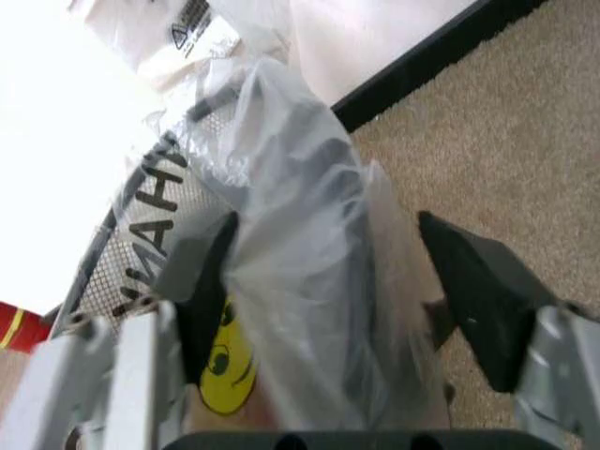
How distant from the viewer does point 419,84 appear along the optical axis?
1.436ft

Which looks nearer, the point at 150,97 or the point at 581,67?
the point at 581,67

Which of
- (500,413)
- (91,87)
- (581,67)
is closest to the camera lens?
(500,413)

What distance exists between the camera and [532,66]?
364 millimetres

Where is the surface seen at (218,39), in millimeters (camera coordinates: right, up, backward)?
(-95, 173, -371)

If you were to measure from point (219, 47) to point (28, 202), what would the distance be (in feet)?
1.407

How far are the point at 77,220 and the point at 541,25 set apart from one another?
0.765m

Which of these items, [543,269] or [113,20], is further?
[113,20]

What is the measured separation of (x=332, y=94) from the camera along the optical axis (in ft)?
1.457

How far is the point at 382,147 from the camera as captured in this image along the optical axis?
17.63 inches

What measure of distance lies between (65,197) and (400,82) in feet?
1.889

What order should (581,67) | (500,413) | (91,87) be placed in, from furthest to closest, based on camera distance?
(91,87)
(581,67)
(500,413)

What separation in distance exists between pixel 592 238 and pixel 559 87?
0.468 ft

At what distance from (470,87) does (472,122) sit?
0.139 feet

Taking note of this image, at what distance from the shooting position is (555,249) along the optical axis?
0.287 meters

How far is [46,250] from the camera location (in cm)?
62.0

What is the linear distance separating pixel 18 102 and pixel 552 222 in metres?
0.653

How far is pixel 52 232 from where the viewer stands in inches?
23.10

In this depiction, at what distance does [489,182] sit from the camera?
0.348m

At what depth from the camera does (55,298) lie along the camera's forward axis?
0.746m

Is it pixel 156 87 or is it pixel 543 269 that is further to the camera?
pixel 156 87

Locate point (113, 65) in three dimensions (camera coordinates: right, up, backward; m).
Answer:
(-0.235, 0.157, -0.387)

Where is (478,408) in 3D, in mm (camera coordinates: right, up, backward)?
(172, -128, -284)
